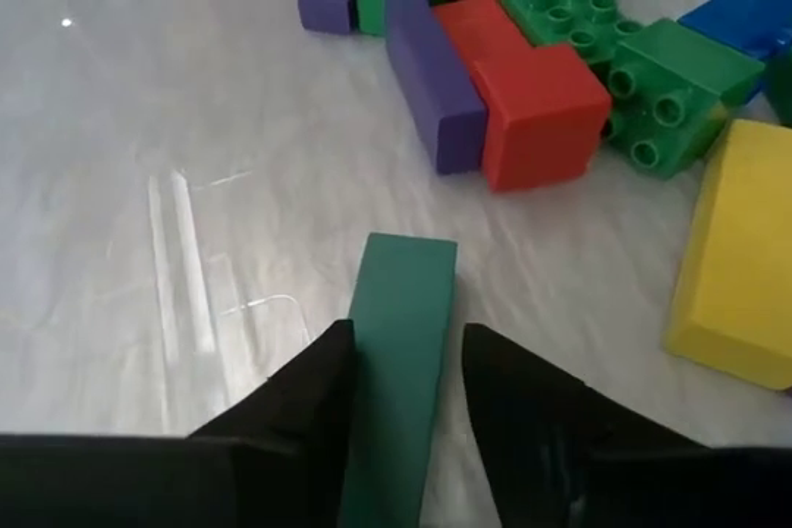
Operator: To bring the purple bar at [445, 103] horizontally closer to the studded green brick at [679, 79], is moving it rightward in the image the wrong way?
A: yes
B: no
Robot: B
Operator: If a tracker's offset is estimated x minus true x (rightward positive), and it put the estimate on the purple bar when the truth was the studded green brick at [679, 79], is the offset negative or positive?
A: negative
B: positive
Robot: A
